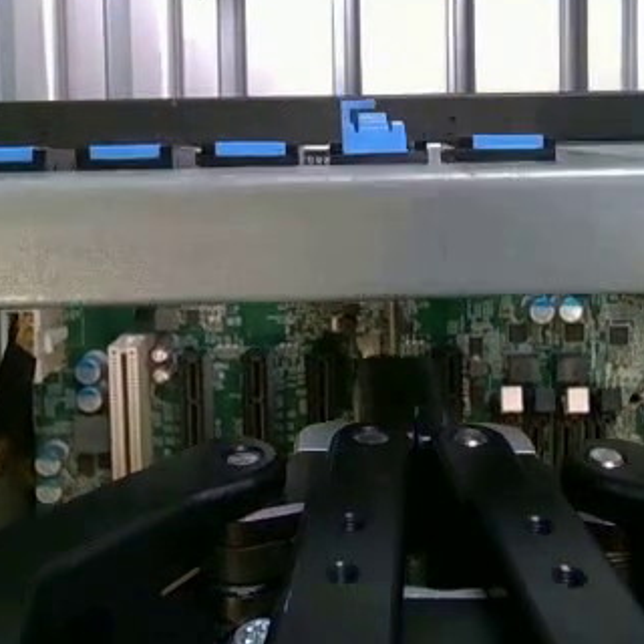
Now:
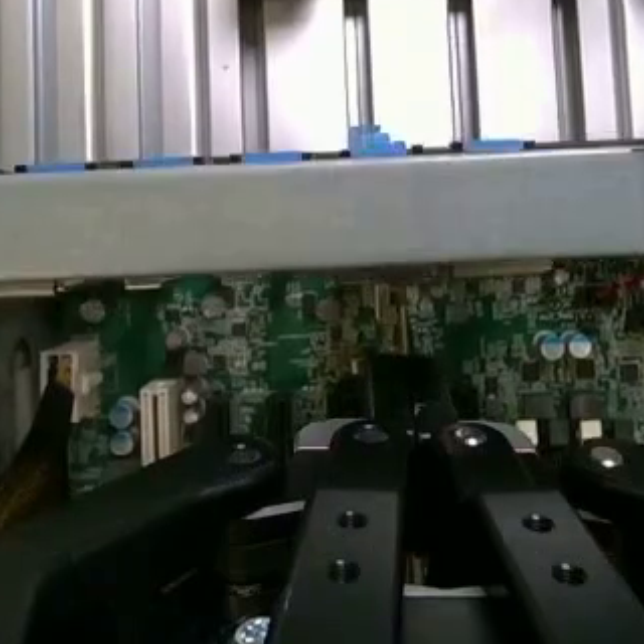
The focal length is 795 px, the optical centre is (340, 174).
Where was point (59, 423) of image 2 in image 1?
[21, 387]
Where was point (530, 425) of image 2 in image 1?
[515, 393]
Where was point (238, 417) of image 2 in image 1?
[212, 373]
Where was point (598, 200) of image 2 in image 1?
[634, 229]
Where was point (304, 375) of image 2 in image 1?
[282, 332]
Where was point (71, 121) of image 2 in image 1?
[30, 52]
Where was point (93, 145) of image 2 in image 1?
[55, 79]
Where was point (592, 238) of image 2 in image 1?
[624, 273]
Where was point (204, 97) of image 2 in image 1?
[176, 29]
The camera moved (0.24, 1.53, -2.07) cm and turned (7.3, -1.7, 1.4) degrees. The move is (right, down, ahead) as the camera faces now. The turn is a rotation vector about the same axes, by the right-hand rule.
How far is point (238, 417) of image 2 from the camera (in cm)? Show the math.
In image 1: (212, 373)
Lens distortion: small
With the camera's turn undone = (212, 373) rotated by (-7.3, 1.7, -1.4) degrees = (238, 487)
Parallax in y = 487 - 417 = 70 px
Pixels from centre = 487 - 174 = 313 px
Depth = (focal length * move down - pixels from centre * move ahead) / parallax = (795 * 1.53 - 313 * (-2.07)) / 70 = (1216.35 - (-647.91)) / 70 = 1864.26 / 70 = 26.6 cm
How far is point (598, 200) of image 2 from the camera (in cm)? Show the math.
In image 1: (634, 229)
Lens distortion: small
With the camera's turn undone = (634, 229) rotated by (-7.3, 1.7, -1.4) degrees = (669, 326)
Parallax in y = 326 - 200 = 126 px
Pixels from centre = 326 - 174 = 152 px
Depth = (focal length * move down - pixels from centre * move ahead) / parallax = (795 * 1.53 - 152 * (-2.07)) / 126 = (1216.35 - (-314.64)) / 126 = 1530.99 / 126 = 12.2 cm
